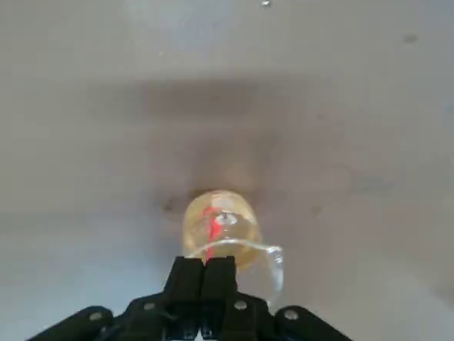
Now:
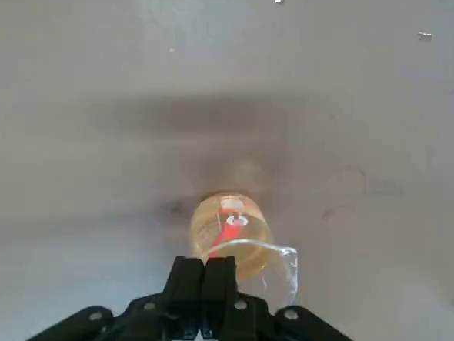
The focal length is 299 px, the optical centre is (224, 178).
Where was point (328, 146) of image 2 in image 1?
[318, 145]
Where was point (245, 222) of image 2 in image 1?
[234, 221]
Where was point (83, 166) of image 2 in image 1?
[75, 166]
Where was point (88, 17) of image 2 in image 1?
[77, 18]
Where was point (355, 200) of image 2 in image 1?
[343, 197]
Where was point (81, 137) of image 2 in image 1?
[73, 137]
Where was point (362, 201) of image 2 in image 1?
[351, 198]
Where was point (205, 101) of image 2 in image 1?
[195, 101]
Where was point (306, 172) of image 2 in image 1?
[296, 170]
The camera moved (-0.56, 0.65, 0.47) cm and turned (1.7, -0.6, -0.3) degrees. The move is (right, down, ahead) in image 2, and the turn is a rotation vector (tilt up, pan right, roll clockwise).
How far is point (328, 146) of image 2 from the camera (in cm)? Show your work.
Same point in image 1: (318, 145)
Lens distortion: small
Corrected for the turn = (318, 145) rotated by (-1.7, 0.6, 0.3) degrees = (321, 154)
Parallax in y = 154 - 146 = 8 px, too small to triangulate
Depth ≈ 27.1 cm
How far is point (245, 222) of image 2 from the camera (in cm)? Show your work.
Same point in image 1: (234, 221)
Lens distortion: small
Corrected for the turn = (234, 221) rotated by (-1.7, 0.6, 0.3) degrees = (237, 230)
Parallax in x = 237 - 245 = -8 px, too small to triangulate
Depth ≈ 22.5 cm
